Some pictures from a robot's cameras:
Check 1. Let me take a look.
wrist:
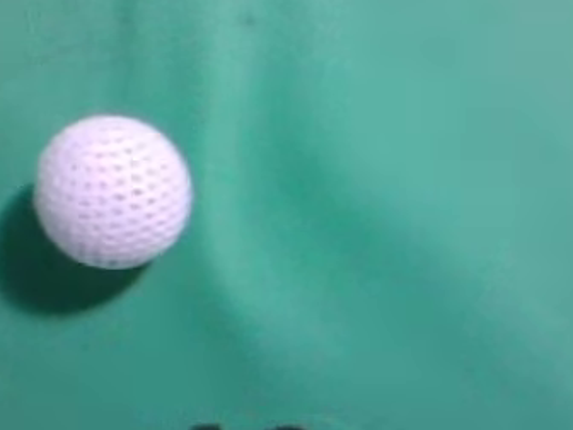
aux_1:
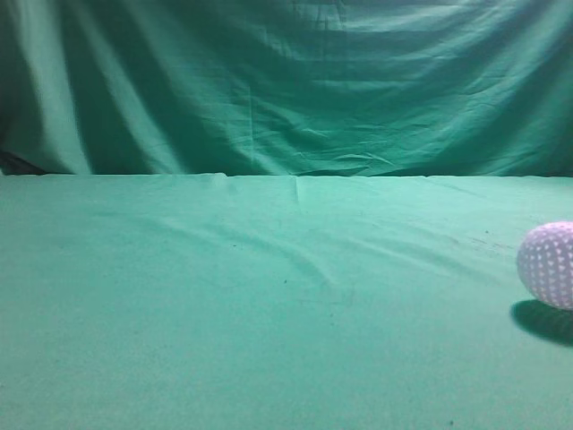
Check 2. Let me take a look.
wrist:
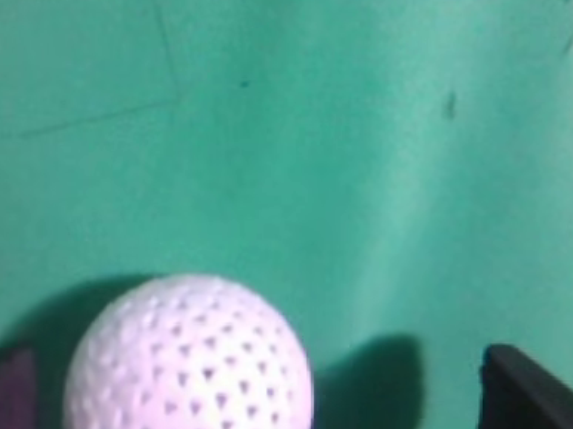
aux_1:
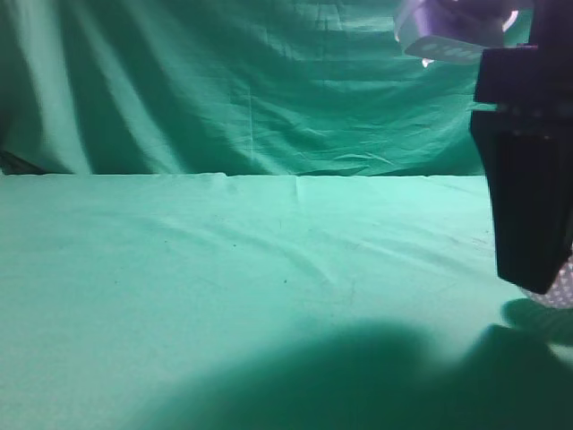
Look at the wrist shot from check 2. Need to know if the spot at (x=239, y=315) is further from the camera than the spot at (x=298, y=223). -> No
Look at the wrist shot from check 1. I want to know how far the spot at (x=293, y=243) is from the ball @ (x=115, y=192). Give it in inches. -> 2.4 inches
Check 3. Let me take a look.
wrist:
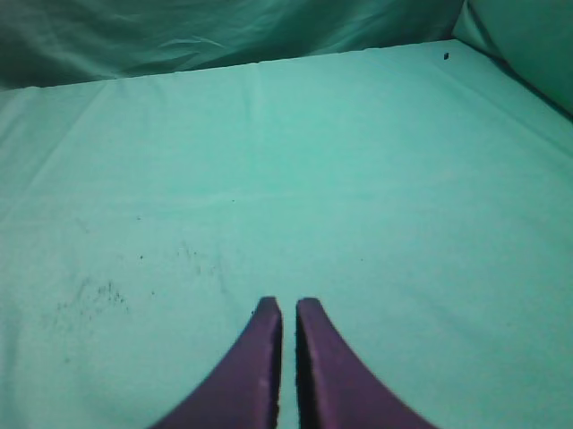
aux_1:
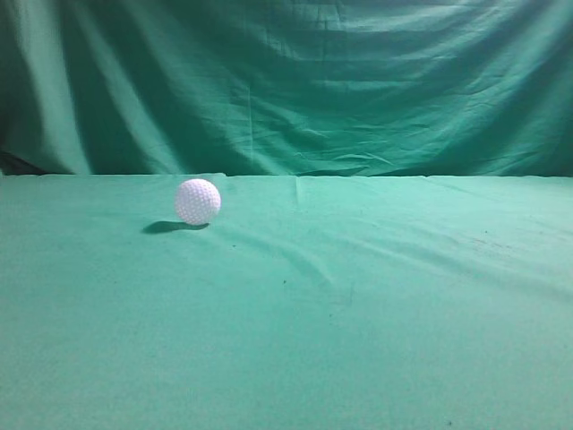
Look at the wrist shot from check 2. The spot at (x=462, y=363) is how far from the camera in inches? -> 5.9 inches
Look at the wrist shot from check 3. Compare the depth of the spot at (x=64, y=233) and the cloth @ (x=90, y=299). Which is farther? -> The spot at (x=64, y=233)
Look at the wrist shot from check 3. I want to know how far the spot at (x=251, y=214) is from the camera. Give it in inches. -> 15.3 inches
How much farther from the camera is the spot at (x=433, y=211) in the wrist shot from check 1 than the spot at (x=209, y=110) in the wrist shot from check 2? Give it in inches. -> 4.2 inches
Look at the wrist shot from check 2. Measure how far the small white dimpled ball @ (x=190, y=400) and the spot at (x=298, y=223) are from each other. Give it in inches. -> 1.7 inches
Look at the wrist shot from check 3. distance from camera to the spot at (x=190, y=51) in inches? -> 28.1 inches
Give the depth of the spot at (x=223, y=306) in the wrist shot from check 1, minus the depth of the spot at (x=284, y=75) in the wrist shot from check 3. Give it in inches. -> -15.5 inches
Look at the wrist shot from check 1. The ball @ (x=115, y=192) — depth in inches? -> 7.9 inches
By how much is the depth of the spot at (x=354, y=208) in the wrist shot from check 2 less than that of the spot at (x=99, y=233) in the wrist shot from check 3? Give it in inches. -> 9.8 inches
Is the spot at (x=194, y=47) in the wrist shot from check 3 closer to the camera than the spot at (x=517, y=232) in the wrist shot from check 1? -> No
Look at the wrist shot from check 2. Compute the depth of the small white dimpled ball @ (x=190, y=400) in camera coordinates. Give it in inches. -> 4.4 inches
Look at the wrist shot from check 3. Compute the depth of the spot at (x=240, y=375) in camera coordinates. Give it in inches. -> 3.1 inches
